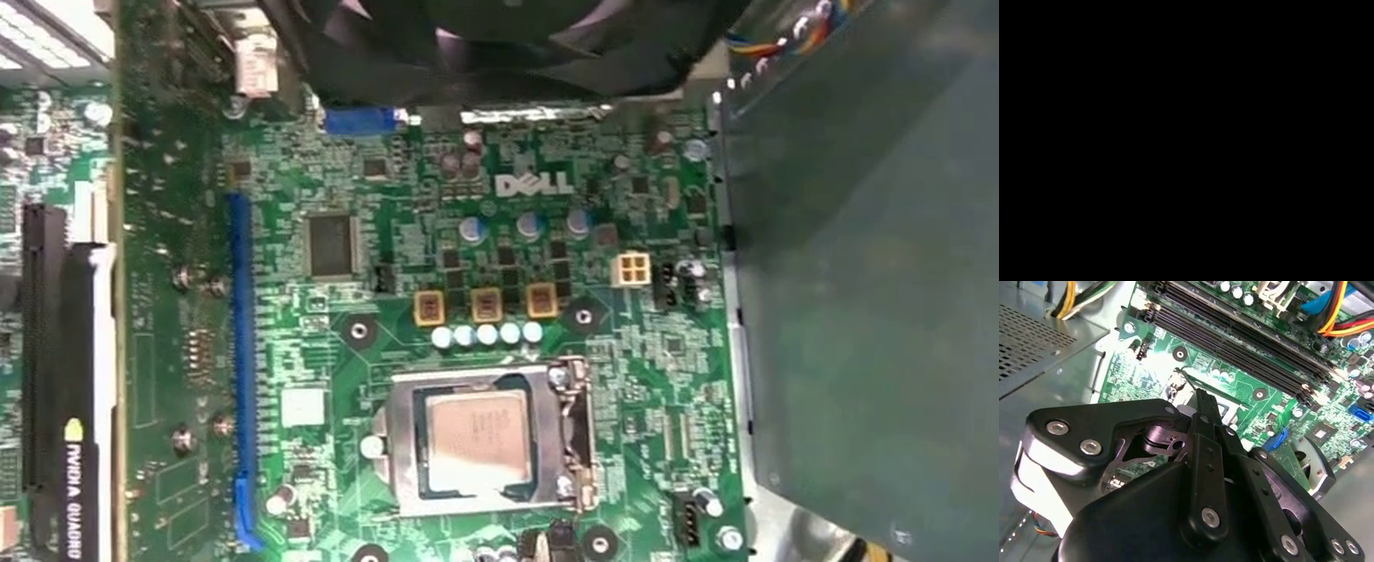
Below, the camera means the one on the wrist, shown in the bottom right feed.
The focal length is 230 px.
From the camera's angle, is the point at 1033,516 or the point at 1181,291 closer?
the point at 1181,291

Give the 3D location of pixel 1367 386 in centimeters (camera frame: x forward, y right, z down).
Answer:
(17.6, 13.9, -2.6)

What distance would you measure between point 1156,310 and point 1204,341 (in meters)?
0.041

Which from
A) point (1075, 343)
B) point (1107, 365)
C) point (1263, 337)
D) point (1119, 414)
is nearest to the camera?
point (1119, 414)

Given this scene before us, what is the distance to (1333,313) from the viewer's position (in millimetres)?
121

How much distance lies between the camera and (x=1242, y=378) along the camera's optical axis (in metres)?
0.192

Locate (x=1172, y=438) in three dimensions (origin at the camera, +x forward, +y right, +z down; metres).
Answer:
(0.115, -0.007, 0.009)

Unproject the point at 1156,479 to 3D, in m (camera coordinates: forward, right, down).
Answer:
(0.077, -0.010, 0.020)

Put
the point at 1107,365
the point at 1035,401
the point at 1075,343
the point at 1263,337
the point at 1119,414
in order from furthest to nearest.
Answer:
the point at 1107,365 → the point at 1263,337 → the point at 1075,343 → the point at 1035,401 → the point at 1119,414

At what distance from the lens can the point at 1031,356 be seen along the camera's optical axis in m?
0.117

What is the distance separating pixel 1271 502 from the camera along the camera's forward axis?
0.081 metres

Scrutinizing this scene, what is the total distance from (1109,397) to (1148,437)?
4.58 inches

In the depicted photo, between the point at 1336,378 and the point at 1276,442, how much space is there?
0.070 metres

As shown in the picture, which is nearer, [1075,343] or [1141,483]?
[1141,483]

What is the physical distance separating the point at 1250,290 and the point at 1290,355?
5.5 centimetres

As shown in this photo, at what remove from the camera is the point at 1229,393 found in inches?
7.86

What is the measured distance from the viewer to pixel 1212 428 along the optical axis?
0.119m

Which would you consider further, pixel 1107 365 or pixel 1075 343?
pixel 1107 365

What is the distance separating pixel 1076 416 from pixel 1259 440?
0.594 feet

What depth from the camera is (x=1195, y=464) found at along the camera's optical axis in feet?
0.271

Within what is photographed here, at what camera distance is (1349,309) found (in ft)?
0.537

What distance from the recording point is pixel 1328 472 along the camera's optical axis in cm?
15.6

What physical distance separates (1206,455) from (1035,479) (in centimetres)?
5.8
